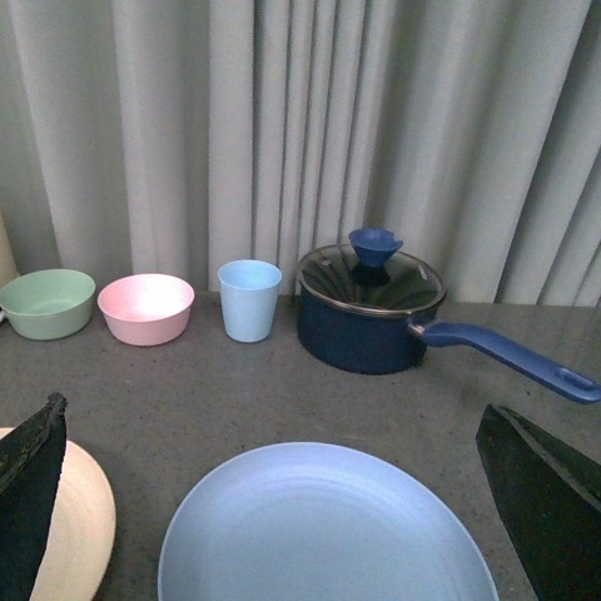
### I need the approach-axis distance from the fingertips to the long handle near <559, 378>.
25.1 cm

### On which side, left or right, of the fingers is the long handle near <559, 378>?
Right

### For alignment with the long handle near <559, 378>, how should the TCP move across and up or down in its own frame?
26.7 cm right; 18.8 cm down

